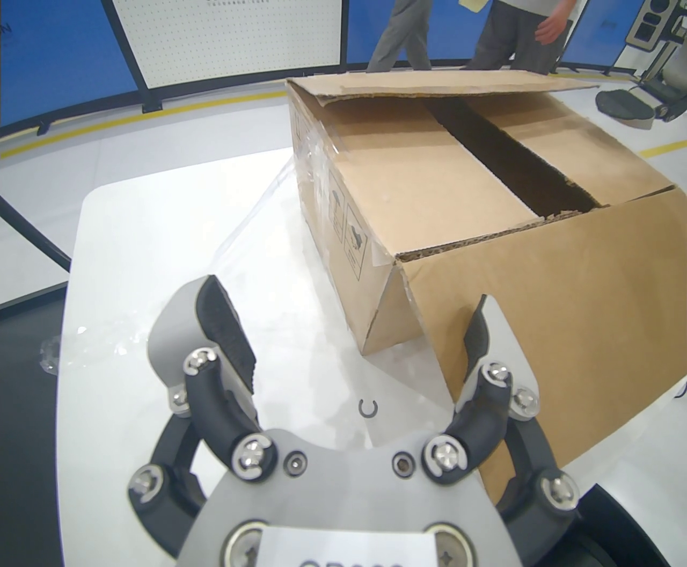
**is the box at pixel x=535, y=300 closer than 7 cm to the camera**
no

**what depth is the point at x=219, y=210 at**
Somewhere near 36 cm.

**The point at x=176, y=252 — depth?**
About 32 cm.

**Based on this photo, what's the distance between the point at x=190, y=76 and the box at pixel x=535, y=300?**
Close to 249 cm.

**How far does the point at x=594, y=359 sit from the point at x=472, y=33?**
About 342 cm apart.

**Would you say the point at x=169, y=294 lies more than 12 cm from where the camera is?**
yes

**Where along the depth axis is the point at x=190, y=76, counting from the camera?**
The camera is 171 cm from the point at x=190, y=76.

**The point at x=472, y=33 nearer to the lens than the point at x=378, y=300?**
no

